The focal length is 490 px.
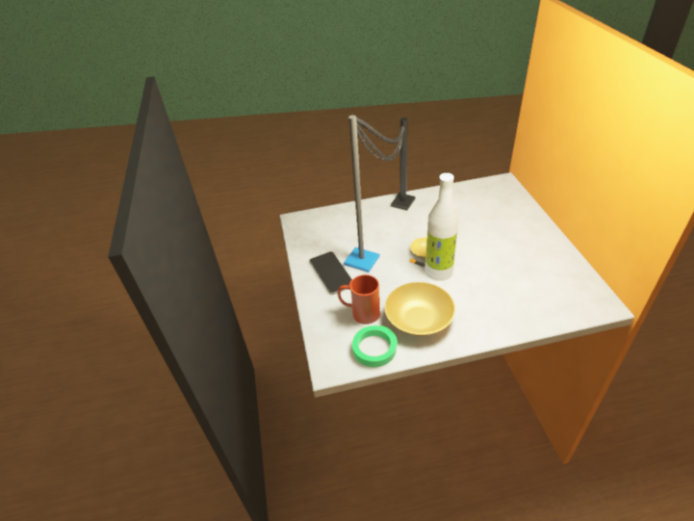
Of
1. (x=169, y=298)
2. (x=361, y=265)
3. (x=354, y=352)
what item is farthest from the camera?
(x=361, y=265)

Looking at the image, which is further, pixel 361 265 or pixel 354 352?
pixel 361 265

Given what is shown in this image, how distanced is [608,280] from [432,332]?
1.642ft

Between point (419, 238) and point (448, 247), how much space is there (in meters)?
0.189

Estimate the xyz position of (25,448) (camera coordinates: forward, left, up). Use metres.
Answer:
(1.878, 1.217, -0.712)

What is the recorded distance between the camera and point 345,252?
1.415 m

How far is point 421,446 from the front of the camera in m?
1.766

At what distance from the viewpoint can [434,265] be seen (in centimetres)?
127.2

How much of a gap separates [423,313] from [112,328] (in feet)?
5.502

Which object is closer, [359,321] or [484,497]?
[359,321]

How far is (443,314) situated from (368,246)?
0.335 metres

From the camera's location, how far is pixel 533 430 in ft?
5.831

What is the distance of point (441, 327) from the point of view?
1160mm

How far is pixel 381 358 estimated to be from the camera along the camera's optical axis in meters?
1.106

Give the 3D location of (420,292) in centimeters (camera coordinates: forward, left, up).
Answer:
(124.9, -18.7, -8.1)

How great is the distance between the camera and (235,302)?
2.361 metres

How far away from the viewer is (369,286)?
121.6 cm
